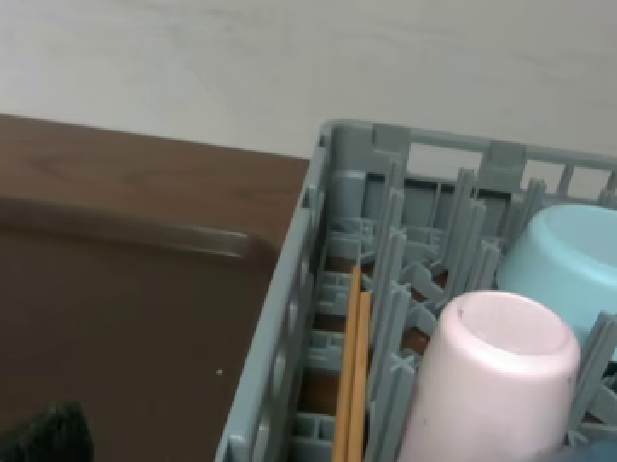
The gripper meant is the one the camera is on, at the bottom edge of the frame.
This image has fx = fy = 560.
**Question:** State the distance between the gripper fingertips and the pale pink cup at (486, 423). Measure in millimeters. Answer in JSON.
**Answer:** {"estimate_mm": 130}

